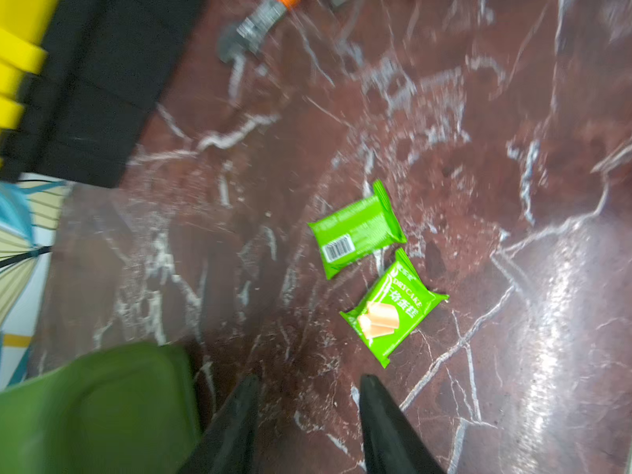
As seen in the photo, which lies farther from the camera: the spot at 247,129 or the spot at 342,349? spot at 247,129
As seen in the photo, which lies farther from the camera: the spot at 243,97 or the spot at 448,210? spot at 243,97
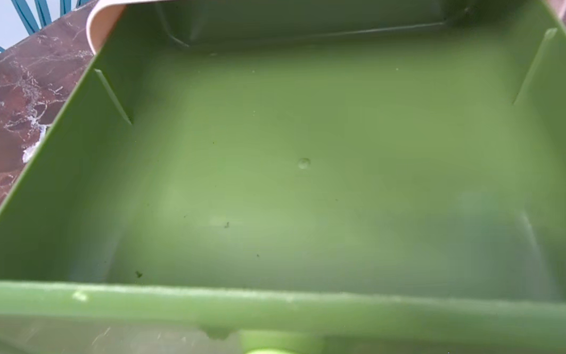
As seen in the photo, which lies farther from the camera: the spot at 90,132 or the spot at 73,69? spot at 73,69
